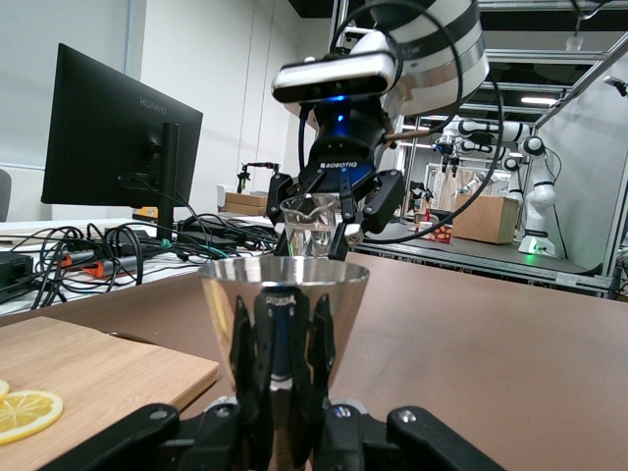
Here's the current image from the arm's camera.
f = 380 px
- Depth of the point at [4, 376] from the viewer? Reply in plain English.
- The point at [4, 376] lies at roughly 0.31 metres from the camera.
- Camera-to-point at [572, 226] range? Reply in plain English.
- The depth of the point at [572, 226] is 2.27 metres.
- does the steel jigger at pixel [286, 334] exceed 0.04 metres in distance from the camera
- Yes
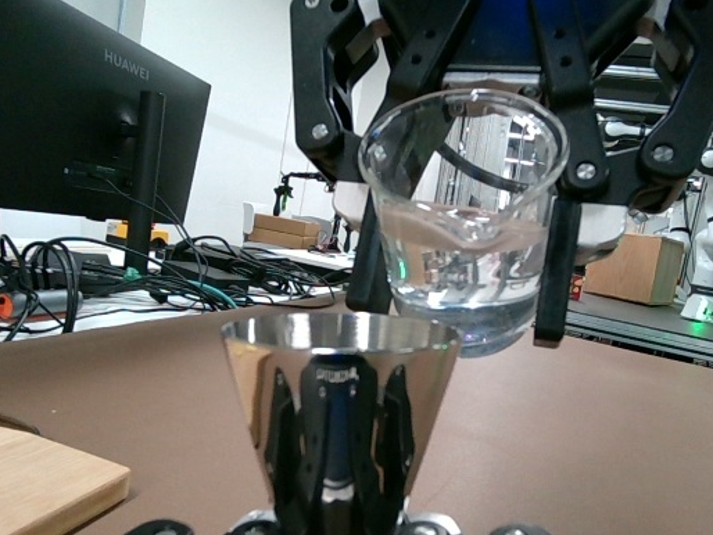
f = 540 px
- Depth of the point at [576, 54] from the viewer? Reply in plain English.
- The point at [576, 54] lies at roughly 0.17 metres from the camera.
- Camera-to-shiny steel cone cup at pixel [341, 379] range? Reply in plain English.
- The depth of the shiny steel cone cup at pixel [341, 379] is 0.10 metres.
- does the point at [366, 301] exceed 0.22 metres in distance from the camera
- No
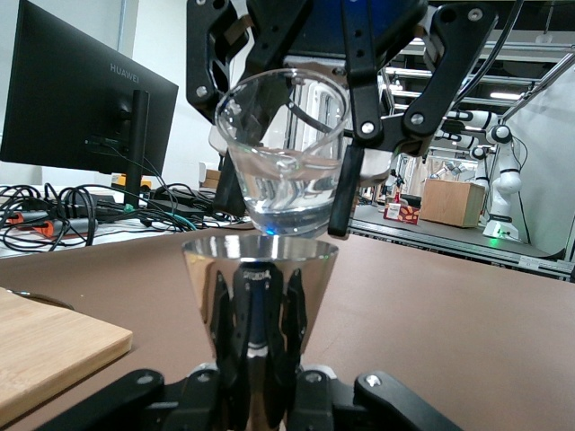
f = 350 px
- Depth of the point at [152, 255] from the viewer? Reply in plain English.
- The point at [152, 255] lies at roughly 0.60 metres from the camera.
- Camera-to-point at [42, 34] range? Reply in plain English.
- The depth of the point at [42, 34] is 0.71 metres.
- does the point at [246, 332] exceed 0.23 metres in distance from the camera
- No
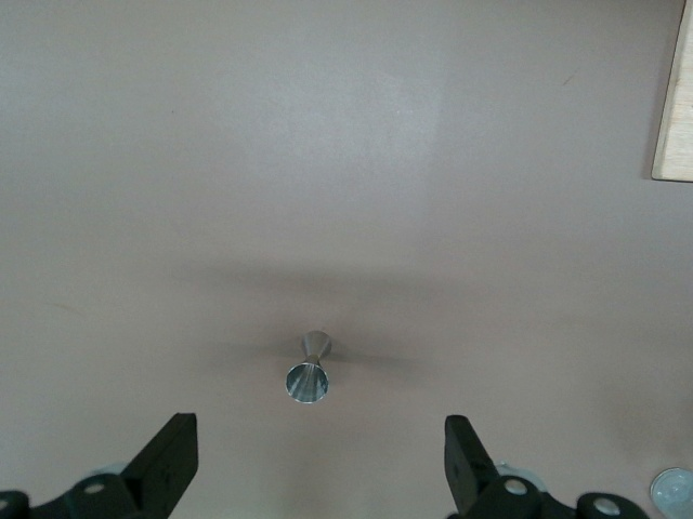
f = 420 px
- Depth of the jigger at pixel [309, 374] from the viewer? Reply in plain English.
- The jigger at pixel [309, 374] lies at roughly 0.46 metres from the camera.
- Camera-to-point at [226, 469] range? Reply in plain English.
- The depth of the point at [226, 469] is 0.61 metres.
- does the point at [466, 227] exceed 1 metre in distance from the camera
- No
